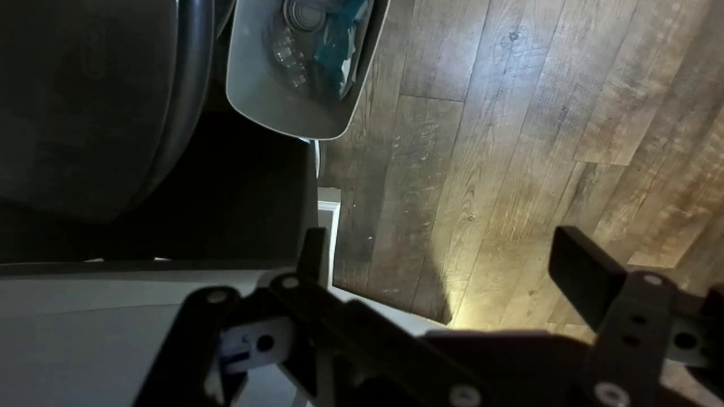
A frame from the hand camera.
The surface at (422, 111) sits 962 millimeters from the camera.
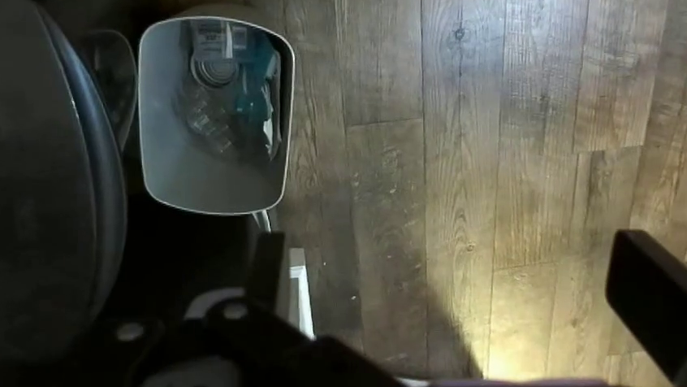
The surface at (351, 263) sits 1291 millimeters from the camera.
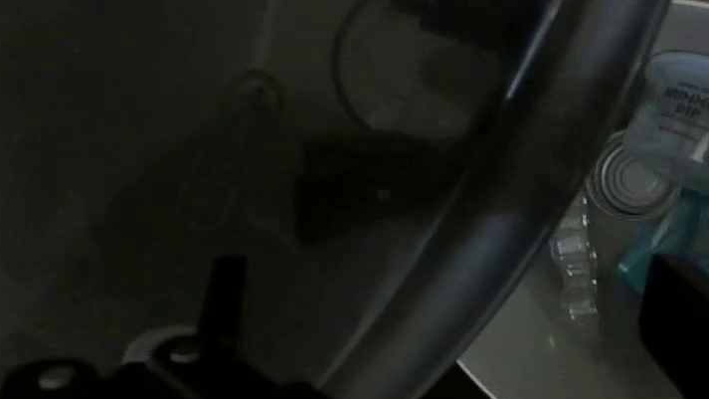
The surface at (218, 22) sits 189 millimeters from the camera.
